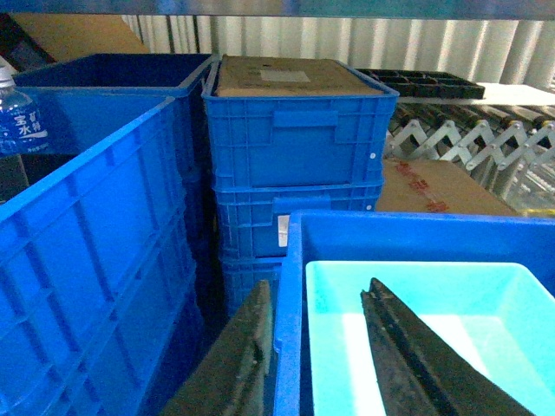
Q1. Can you tell how far pixel 231,390 is from the camera?
A1. 64 mm

Q2. depth from camera for the tub at 467,304
A2. 533 mm

Q3. Range to pixel 22,134?
A3. 472 mm

Q4. Please report the distance between the lens and pixel 423,395.
A4. 70 mm

